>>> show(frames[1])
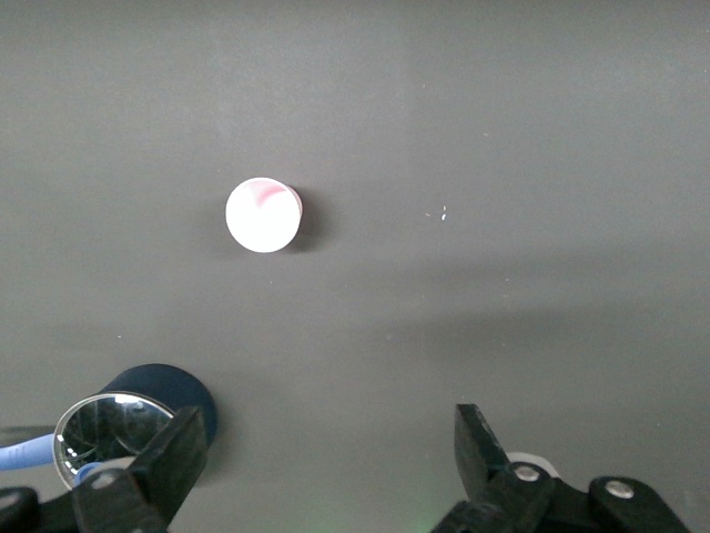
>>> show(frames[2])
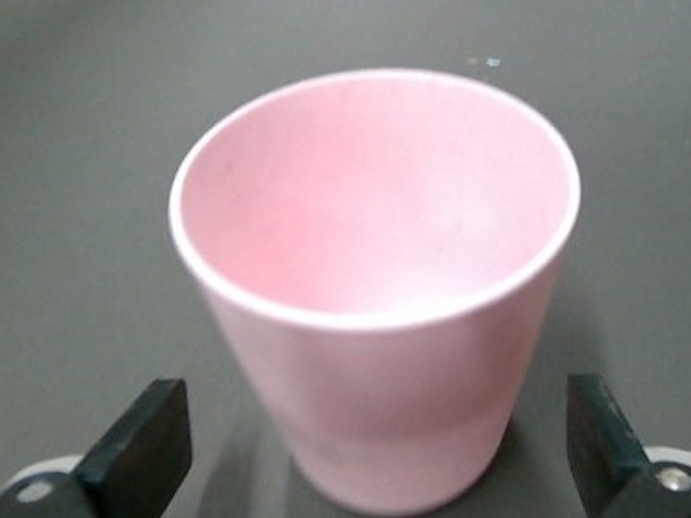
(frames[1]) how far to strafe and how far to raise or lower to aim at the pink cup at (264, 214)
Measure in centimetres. left 10.0 centimeters, up 9.8 centimeters
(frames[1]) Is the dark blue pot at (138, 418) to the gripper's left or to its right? left
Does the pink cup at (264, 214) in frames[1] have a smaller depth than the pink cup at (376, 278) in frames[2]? no
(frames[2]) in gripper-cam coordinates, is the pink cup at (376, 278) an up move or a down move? up
